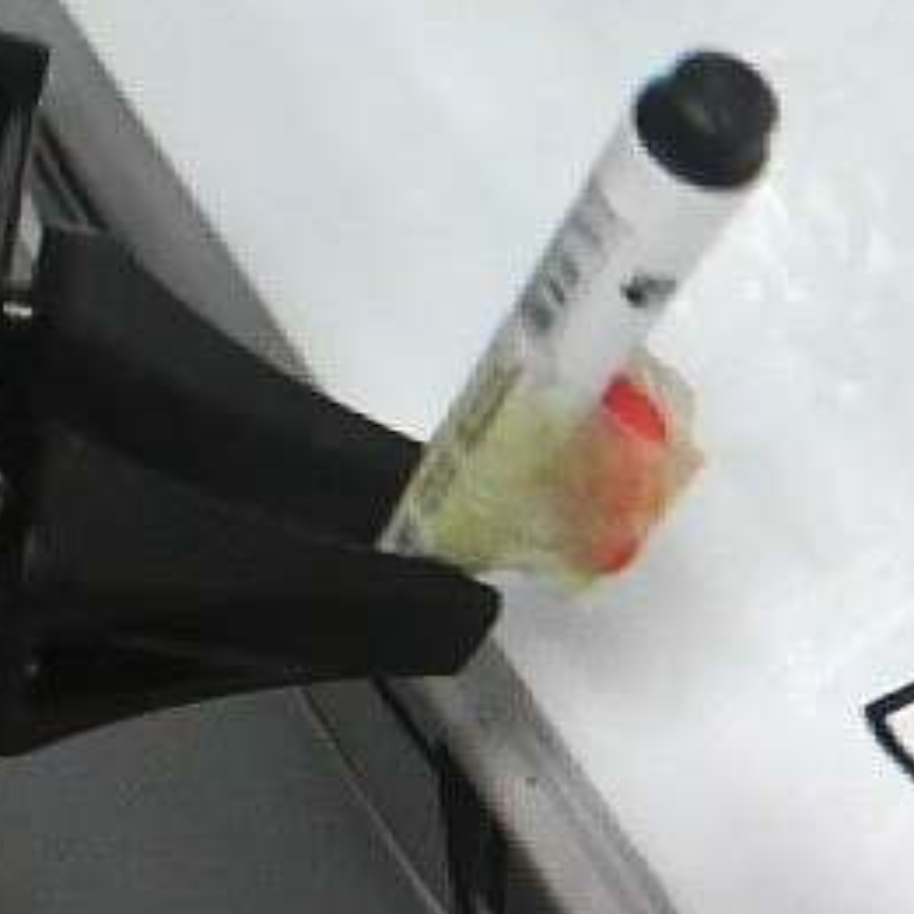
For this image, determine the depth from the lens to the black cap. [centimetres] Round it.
17
